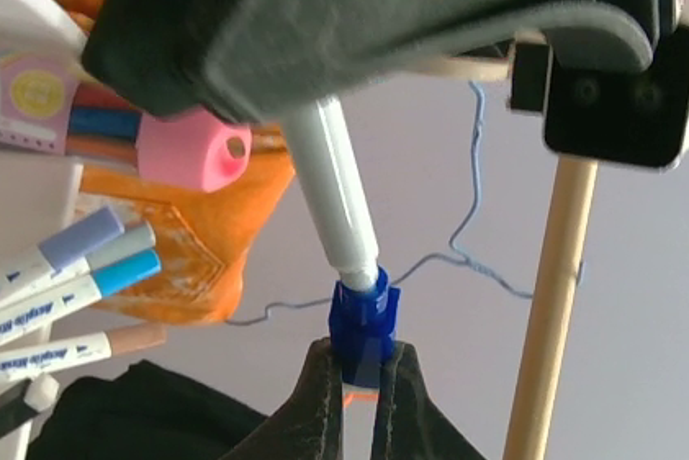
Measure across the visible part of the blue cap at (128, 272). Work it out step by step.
Physical size ≈ 2.9 cm
Edges: (98, 286), (157, 259)
Size in the image = √((157 - 98)² + (286 - 259)²) = 65 px
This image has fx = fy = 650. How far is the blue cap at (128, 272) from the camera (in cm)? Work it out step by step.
Distance = focal length × physical size / size in the image = 650 × 2.9 / 65 = 29.0 cm
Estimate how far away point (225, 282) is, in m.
0.466
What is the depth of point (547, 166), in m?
0.694
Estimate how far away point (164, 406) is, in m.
0.430
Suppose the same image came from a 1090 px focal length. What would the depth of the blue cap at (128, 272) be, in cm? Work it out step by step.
Distance = focal length × physical size / size in the image = 1090 × 2.9 / 65 = 48.6 cm
